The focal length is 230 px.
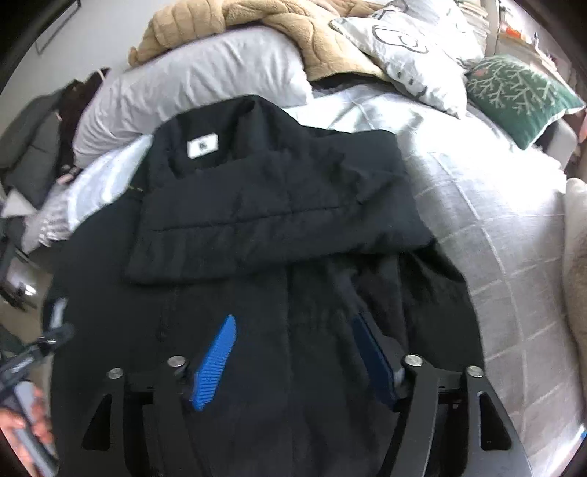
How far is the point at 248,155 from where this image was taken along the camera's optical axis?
11.46 inches

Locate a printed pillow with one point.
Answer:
[414, 40]

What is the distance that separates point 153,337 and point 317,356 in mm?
171

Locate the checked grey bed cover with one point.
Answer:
(495,257)

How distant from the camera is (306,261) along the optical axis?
0.721ft

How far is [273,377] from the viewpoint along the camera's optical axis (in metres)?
0.166

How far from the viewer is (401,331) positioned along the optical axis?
0.554 ft

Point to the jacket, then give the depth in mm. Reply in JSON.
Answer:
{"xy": [312, 367], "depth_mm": 168}

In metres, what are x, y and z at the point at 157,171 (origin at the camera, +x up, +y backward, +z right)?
(0.149, -0.322, -0.243)

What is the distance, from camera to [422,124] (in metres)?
0.300

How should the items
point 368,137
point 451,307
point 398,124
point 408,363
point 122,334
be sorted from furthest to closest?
point 398,124 → point 368,137 → point 122,334 → point 451,307 → point 408,363

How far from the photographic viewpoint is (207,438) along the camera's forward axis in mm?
138

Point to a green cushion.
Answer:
(514, 91)

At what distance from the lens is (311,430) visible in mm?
138

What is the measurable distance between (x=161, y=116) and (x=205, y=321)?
19.39 inches

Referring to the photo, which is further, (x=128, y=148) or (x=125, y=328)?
(x=128, y=148)

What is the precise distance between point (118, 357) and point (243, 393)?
16.9cm

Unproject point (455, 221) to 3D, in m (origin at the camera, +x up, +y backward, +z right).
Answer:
(0.037, -0.194, 0.169)

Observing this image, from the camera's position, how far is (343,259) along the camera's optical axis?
215mm

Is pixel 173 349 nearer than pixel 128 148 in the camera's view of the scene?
Yes

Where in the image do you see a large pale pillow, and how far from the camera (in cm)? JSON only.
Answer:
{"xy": [191, 84], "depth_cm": 33.3}

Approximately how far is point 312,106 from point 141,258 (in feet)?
1.357

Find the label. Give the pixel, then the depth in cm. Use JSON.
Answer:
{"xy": [203, 145], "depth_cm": 34.4}
